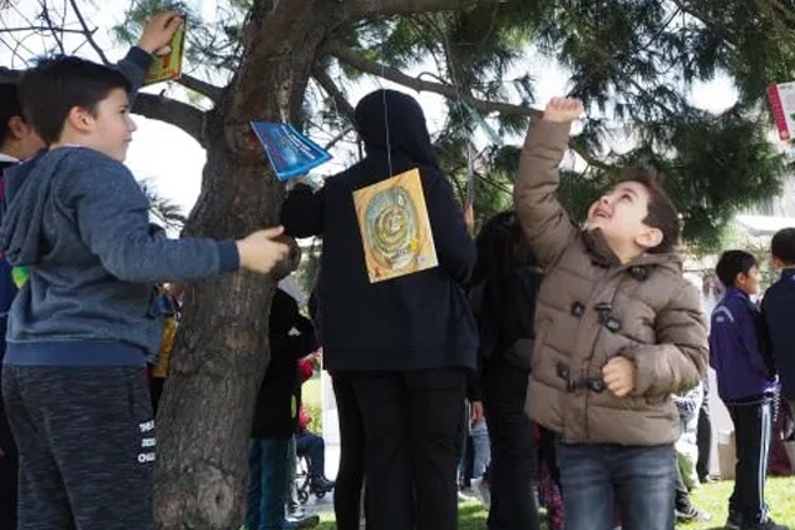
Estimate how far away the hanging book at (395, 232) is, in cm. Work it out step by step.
Edges: (384, 179), (404, 276)
Physical span ≈ 27.5 cm
Span in the image = √((404 - 384)² + (276 - 179)²) = 99 px
Focal length ≈ 1080 px
Depth = focal length · physical span / span in the image = 1080 · 27.5 / 99 = 300.0 cm
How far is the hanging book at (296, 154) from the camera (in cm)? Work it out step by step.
Edges: (258, 120), (288, 181)
Physical span ≈ 19.6 cm
Span in the image = √((288 - 258)² + (181 - 120)²) = 68 px
Depth = focal length · physical span / span in the image = 1080 · 19.6 / 68 = 311.3 cm
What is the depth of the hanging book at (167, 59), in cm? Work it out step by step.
Edges: (182, 22), (160, 83)
Physical span ≈ 20.1 cm
Span in the image = √((182 - 160)² + (83 - 22)²) = 65 px
Depth = focal length · physical span / span in the image = 1080 · 20.1 / 65 = 334.0 cm
